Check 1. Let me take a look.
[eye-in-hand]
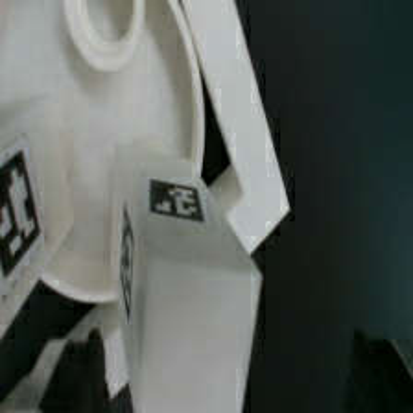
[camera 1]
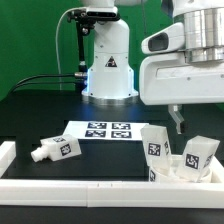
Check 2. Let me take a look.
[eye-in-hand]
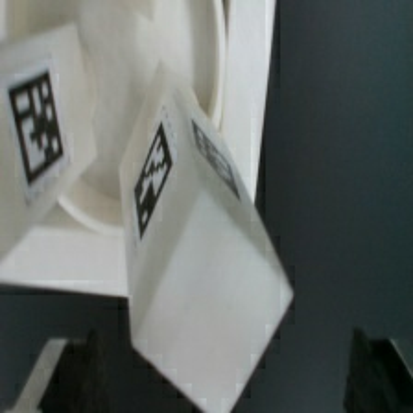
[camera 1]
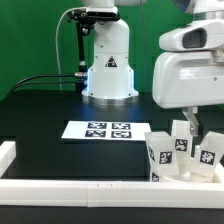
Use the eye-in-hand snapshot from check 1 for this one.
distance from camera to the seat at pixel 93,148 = 0.154 m
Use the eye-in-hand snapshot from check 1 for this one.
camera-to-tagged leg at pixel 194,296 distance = 0.087 m
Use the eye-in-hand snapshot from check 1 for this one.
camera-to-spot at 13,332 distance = 0.177 m
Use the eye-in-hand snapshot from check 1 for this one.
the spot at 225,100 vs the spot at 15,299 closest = the spot at 15,299
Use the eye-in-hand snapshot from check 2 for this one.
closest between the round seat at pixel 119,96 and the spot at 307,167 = the round seat at pixel 119,96
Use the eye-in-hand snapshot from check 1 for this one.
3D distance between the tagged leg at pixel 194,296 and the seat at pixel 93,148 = 0.093 m
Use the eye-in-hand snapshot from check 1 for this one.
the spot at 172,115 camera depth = 0.156 m
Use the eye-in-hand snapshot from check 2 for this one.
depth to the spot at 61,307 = 0.191 m
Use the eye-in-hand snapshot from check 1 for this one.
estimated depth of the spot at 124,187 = 0.117 m
